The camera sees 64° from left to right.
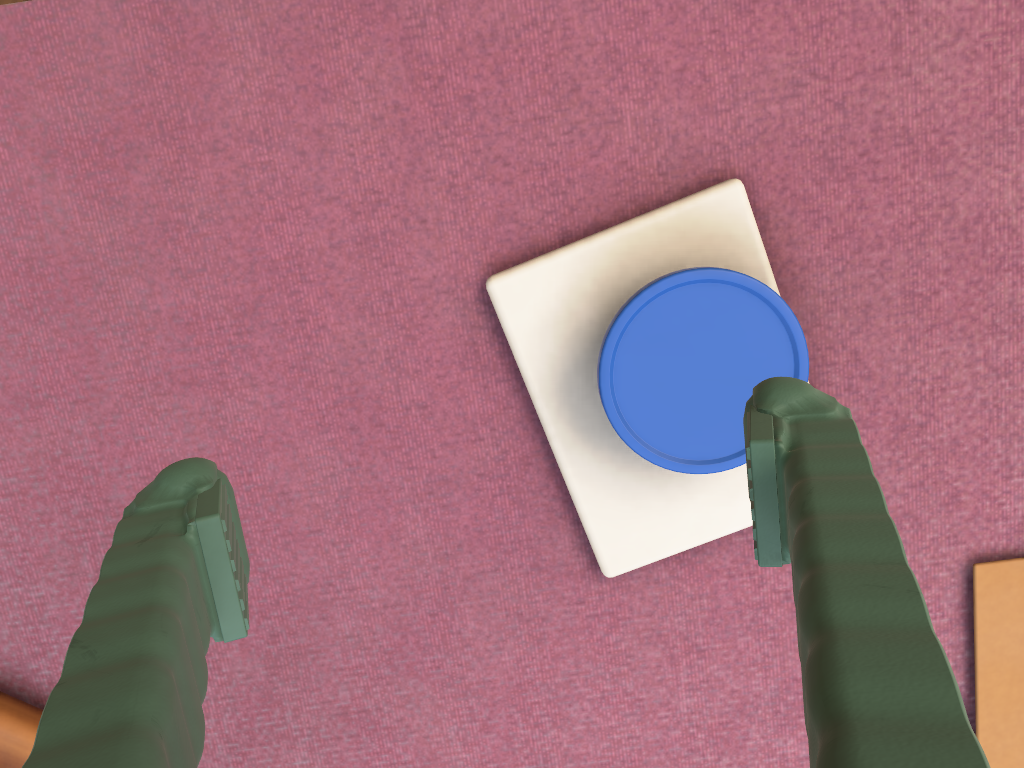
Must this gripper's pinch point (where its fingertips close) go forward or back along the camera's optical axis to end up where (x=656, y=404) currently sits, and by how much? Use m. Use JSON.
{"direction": "forward", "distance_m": 0.159}

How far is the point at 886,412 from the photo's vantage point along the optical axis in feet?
1.454

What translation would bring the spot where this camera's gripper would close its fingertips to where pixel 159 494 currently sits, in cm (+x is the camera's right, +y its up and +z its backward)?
(-8.5, 0.0, 2.4)

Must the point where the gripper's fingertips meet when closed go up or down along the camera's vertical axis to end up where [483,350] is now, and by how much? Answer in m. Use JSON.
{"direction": "up", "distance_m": 0.047}

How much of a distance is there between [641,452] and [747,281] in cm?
9.5

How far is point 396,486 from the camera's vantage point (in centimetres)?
45.1

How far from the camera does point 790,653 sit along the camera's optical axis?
1.555 ft

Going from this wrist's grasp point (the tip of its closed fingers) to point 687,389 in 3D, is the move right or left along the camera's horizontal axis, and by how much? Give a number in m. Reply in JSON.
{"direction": "right", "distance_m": 0.089}

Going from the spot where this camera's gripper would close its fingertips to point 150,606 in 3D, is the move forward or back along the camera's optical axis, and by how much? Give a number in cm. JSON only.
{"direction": "back", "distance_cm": 8.0}

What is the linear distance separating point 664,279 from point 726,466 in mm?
97

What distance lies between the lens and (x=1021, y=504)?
455mm

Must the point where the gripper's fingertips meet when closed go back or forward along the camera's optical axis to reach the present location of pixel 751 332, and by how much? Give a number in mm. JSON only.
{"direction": "forward", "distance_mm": 152}

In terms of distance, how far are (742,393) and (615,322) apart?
7.1cm

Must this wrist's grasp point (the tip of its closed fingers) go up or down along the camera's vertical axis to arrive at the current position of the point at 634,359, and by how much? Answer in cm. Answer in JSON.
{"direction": "up", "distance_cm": 4.0}

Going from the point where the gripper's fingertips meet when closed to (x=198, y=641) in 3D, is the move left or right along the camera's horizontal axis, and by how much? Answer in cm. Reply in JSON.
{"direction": "left", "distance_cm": 5.9}

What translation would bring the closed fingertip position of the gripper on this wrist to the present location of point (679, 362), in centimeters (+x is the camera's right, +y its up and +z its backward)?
(8.5, 3.9, -15.5)

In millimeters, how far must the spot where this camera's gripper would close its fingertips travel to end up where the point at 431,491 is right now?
225

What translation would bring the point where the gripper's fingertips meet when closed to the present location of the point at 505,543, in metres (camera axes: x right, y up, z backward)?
(0.002, -0.061, -0.226)

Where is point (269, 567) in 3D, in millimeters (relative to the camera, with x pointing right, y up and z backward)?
(-137, -104, -460)

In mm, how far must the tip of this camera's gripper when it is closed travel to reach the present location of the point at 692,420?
186
